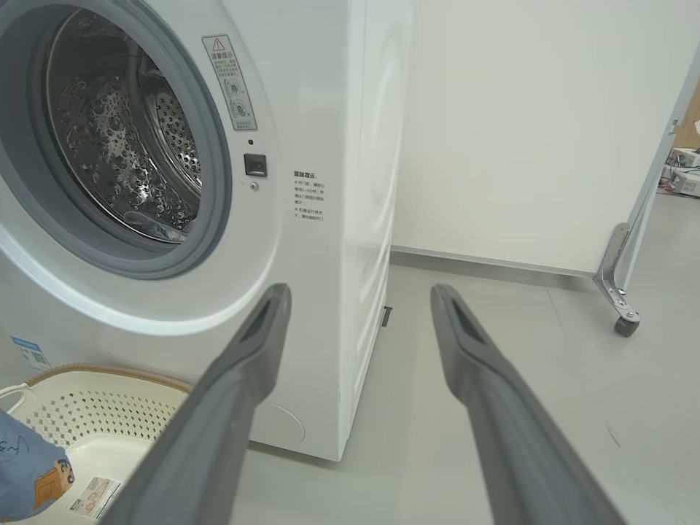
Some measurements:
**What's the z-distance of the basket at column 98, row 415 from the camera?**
0.540m from the camera.

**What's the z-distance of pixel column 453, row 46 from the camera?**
0.815m from the camera.

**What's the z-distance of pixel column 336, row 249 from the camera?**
0.350m from the camera.

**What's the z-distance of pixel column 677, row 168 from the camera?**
2.348m from the camera.

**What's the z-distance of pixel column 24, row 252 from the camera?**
0.482m from the camera.

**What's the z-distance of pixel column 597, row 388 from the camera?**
0.702m from the camera.

